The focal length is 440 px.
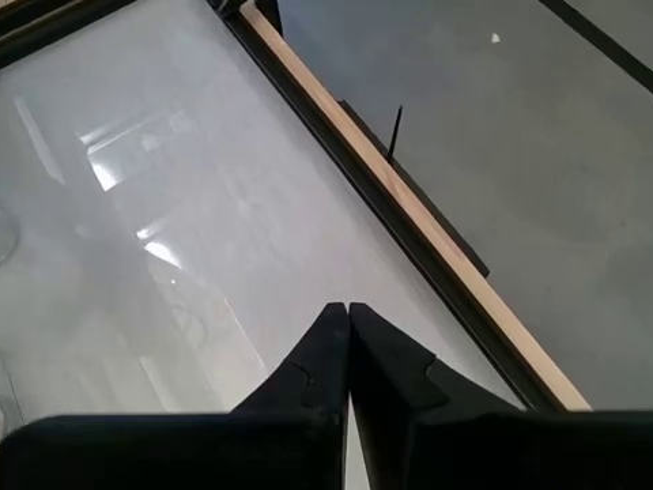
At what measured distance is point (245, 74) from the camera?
0.505 meters

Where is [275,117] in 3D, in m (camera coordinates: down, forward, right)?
(-0.139, 0.481, -0.057)

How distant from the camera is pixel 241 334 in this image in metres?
0.395

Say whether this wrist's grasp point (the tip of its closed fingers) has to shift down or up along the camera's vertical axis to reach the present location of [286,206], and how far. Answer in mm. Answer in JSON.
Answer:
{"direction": "up", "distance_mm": 58}

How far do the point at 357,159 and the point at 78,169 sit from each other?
0.301 metres

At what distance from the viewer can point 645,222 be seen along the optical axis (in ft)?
4.319

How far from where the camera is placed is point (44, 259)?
1.402 ft

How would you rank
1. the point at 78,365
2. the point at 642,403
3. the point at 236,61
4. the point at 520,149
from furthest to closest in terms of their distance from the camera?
the point at 520,149
the point at 642,403
the point at 236,61
the point at 78,365

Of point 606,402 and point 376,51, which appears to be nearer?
point 606,402

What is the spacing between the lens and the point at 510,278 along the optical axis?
126.3 cm

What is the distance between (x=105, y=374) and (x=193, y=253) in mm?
134

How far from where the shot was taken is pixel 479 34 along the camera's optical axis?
160.0 centimetres

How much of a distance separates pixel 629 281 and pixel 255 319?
1.243 metres

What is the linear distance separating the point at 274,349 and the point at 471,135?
1253mm

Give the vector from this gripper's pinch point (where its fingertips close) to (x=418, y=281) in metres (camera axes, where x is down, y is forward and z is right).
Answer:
(0.014, 0.299, 0.078)

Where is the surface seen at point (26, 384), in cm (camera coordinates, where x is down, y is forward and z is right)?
(12.6, 38.2, -27.2)

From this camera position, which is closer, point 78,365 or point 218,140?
point 78,365

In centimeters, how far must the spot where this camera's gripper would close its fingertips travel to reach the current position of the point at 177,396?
32.0

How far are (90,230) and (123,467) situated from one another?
0.462m

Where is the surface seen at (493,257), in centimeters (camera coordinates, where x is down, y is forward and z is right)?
(3.7, 128.7, 47.6)

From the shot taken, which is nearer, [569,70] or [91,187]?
[91,187]

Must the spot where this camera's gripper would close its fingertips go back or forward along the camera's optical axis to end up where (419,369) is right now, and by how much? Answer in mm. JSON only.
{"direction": "back", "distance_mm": 38}

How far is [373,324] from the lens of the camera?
9.1 centimetres

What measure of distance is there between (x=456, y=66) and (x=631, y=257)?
82.4 cm

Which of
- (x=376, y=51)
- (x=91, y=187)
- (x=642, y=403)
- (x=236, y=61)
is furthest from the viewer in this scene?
(x=376, y=51)

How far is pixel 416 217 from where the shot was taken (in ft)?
1.380

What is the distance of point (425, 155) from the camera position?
142.1 centimetres
